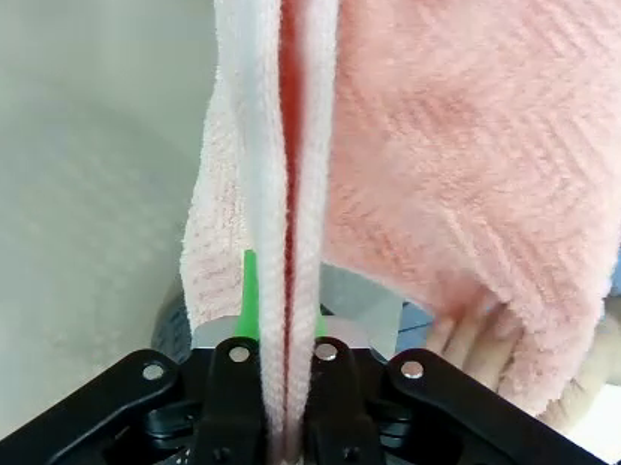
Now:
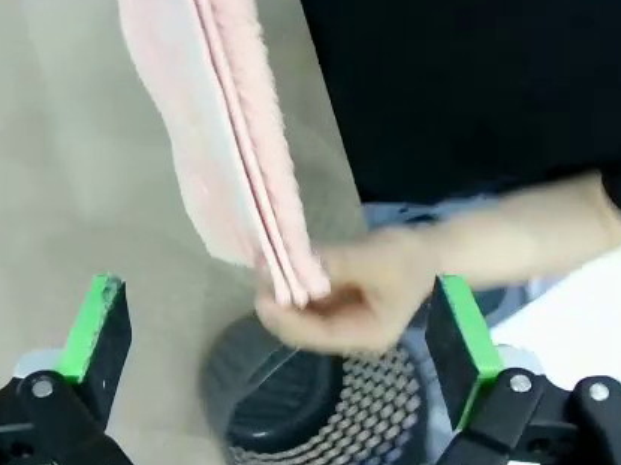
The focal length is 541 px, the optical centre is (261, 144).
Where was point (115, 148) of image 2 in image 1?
[146, 18]
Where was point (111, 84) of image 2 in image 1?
out of view
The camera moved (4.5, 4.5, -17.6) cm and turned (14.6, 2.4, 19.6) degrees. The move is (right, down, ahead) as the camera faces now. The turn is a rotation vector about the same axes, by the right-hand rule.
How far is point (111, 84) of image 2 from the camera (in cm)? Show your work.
Same point in image 1: out of view, so can't triangulate
Estimated depth ≈ 65.7 cm
